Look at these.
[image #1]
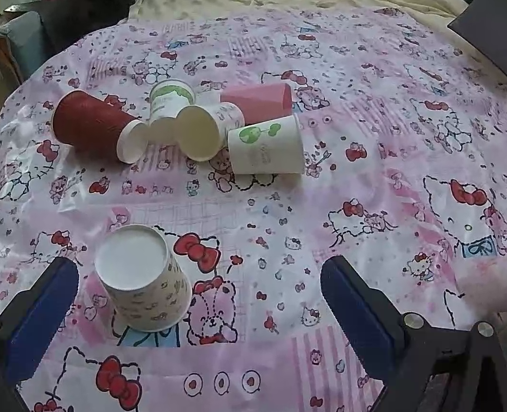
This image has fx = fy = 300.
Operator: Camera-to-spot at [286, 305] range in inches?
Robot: 9.4
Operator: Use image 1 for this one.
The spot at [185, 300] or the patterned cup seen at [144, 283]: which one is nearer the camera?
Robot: patterned cup seen at [144, 283]
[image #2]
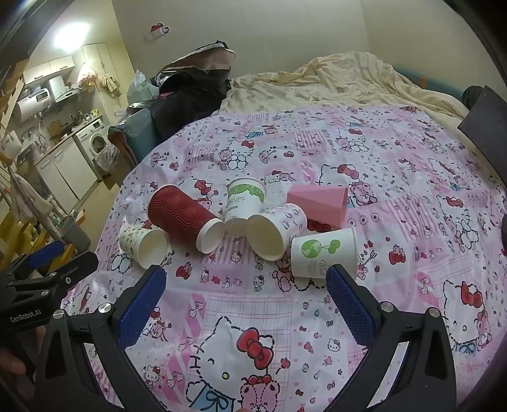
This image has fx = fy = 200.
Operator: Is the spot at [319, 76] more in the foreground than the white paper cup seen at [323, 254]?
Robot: Nope
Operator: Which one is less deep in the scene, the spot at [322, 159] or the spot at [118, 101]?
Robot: spot at [322, 159]
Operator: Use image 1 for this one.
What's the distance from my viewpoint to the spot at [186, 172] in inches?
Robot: 14.1
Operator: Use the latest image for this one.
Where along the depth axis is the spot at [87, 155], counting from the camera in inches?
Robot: 76.0
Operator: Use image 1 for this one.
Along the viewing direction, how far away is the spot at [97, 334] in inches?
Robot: 8.2
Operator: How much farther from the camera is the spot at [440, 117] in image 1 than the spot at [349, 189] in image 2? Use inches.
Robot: 2.5
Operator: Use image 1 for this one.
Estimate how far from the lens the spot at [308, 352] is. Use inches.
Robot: 8.2
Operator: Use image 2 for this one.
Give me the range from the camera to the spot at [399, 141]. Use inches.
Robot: 16.1
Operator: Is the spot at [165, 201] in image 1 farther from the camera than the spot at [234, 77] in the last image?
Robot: Nope
